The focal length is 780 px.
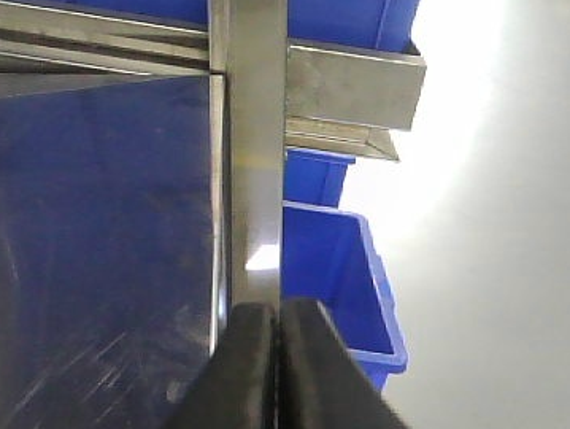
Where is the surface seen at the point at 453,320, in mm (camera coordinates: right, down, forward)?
(346, 215, 1645)

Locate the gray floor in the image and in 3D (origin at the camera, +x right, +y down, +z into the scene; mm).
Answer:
(562, 283), at (612, 150, 1766)

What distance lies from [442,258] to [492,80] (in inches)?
49.75

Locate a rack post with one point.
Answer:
(248, 43)

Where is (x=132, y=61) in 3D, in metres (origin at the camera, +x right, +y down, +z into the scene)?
(-0.131, -0.132, 0.671)

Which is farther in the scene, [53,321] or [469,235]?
[469,235]

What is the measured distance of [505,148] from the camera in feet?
7.794

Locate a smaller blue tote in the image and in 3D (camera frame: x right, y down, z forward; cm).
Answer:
(337, 274), at (8.7, 9.7, 130.6)

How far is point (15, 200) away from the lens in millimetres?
462

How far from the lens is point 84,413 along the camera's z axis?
1.048 ft

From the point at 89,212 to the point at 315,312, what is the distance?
361 millimetres

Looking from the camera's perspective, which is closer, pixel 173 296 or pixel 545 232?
pixel 173 296

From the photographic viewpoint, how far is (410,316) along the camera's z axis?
5.431ft

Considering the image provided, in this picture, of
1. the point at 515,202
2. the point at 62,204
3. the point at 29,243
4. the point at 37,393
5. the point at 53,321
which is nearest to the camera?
the point at 37,393

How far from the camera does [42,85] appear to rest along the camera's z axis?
2.043 ft

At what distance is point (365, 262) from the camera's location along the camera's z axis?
1202 mm

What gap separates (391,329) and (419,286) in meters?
0.694

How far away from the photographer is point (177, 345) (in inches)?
14.02

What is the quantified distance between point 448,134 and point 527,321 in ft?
3.078

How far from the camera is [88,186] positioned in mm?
480
